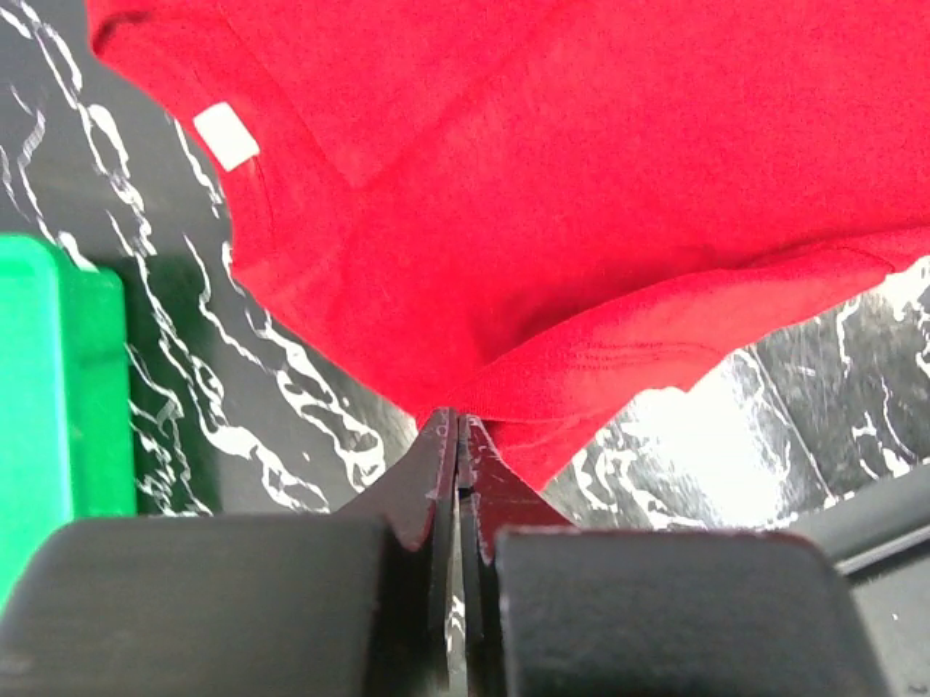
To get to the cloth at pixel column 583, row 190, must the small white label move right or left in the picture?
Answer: right
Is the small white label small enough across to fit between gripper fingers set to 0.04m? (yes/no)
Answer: yes
